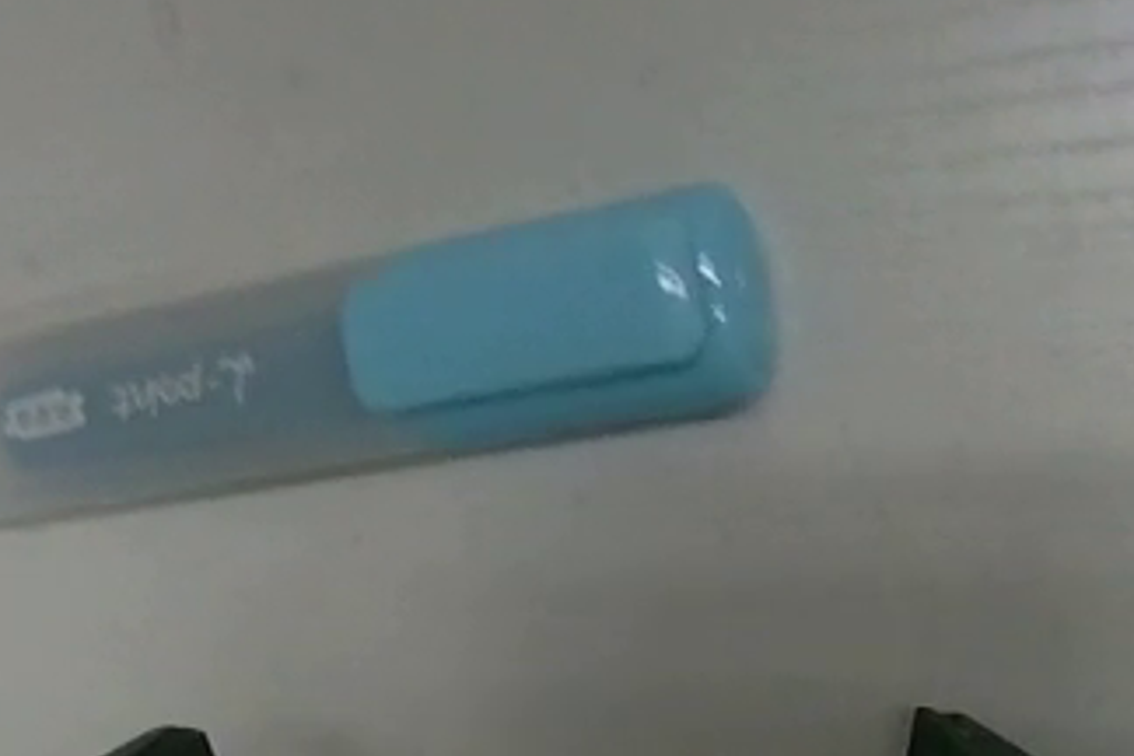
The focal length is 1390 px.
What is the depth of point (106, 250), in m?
0.183
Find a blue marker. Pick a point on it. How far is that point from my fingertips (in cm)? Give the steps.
Where the fingertips would meet: at (560, 749), depth ≈ 14.9 cm
Blue marker: at (614, 316), depth ≈ 14.3 cm
Forward = object depth - fingertip depth = 14.3 - 14.9 = -0.6 cm
Right of the fingertips ≈ 0.6 cm
Down from the fingertips ≈ -4.5 cm
Total distance = sqrt(forward^2 + right^2 + down^2) = sqrt((-0.6)^2 + 0.6^2 + (-4.5)^2) = 4.6 cm
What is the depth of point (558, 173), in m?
0.161
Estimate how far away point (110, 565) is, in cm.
19.0
